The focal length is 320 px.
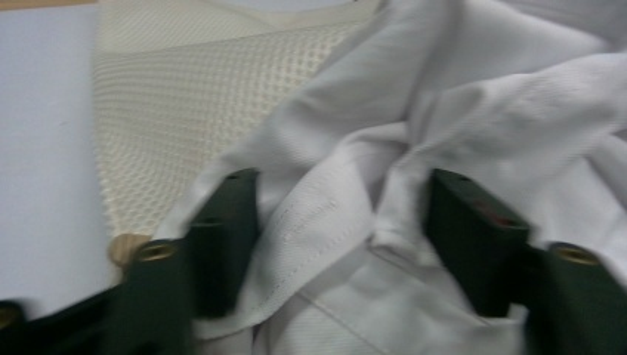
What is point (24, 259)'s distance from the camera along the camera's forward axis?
5.57 inches

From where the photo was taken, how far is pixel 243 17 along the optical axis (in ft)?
1.090

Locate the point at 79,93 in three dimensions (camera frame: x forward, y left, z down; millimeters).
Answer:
(221, 163, -58)

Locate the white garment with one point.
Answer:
[414,148]

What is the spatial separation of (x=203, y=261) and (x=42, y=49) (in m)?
0.282

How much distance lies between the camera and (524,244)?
0.069 metres

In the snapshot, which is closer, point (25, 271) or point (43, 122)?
point (25, 271)

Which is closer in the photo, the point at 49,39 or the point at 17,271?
the point at 17,271

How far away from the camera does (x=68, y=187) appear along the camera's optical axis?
170 mm

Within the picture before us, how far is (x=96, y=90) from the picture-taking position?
0.215 metres

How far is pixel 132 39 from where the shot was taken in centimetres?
27.2

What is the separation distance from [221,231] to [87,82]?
0.749 feet

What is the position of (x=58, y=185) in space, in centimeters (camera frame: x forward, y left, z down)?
(17.0, 13.6, 0.4)

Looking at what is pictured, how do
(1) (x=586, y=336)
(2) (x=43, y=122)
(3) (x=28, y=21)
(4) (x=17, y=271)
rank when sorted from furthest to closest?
(3) (x=28, y=21)
(2) (x=43, y=122)
(4) (x=17, y=271)
(1) (x=586, y=336)

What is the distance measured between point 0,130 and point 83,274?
0.117 metres

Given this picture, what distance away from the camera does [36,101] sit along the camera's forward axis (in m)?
0.209

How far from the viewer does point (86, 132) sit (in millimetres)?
198

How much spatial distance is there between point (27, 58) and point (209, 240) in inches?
10.69
